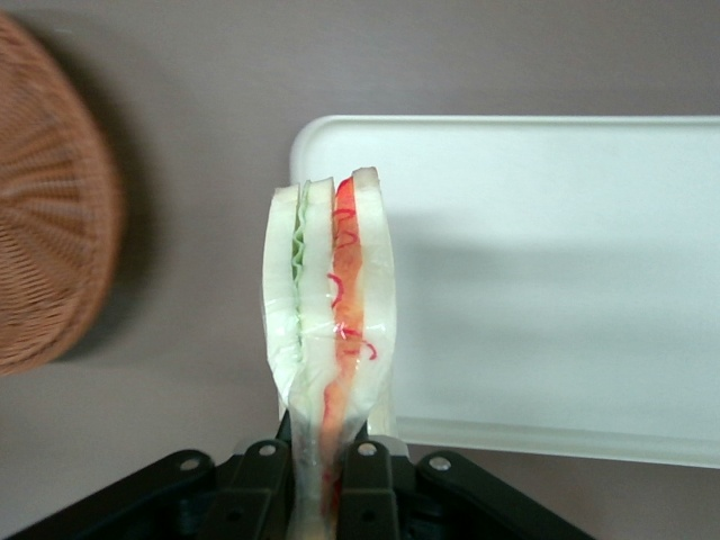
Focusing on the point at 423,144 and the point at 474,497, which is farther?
the point at 423,144

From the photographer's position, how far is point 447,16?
0.990 feet

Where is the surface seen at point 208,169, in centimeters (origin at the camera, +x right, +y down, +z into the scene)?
(-12.3, -8.5, 34.7)

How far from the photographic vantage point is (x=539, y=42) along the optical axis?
0.979 feet

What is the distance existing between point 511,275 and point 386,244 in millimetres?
216

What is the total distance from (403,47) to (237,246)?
198 mm

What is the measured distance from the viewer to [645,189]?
1.021 feet

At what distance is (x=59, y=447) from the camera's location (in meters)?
0.436

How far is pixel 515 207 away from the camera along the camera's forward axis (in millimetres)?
325

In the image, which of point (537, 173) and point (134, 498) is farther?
point (537, 173)

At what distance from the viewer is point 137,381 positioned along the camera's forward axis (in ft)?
1.327

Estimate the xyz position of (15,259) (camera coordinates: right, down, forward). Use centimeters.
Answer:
(-30.0, -1.4, 37.3)

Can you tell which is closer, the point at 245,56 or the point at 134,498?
the point at 134,498

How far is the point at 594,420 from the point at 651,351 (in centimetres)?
7.2

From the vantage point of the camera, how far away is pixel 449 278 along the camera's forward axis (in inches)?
13.57

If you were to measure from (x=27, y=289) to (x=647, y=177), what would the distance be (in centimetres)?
50.7

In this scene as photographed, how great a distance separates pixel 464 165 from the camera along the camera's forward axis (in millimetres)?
323

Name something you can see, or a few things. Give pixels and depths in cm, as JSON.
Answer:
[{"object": "basket", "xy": [46, 203], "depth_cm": 35.5}]
